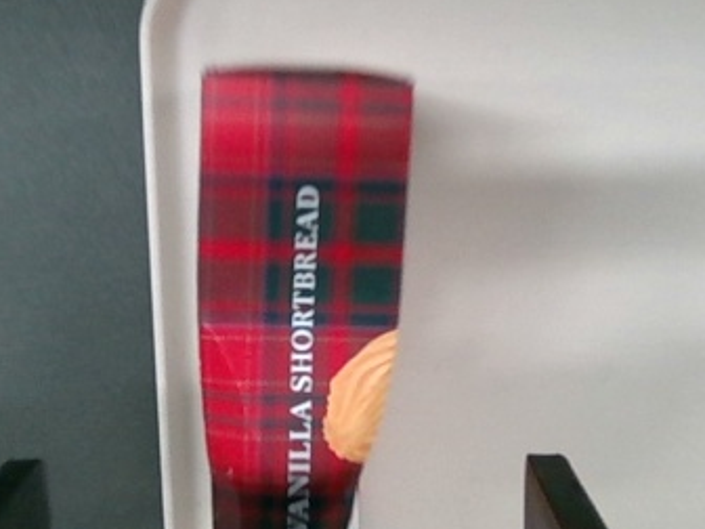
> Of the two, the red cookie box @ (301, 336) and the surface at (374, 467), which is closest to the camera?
The red cookie box @ (301, 336)
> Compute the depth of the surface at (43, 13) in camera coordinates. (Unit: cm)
23.4 centimeters
